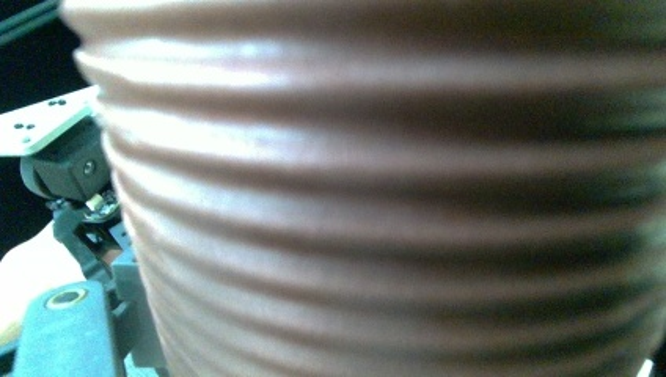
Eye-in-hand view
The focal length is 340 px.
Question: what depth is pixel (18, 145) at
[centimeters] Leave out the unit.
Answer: 18.8

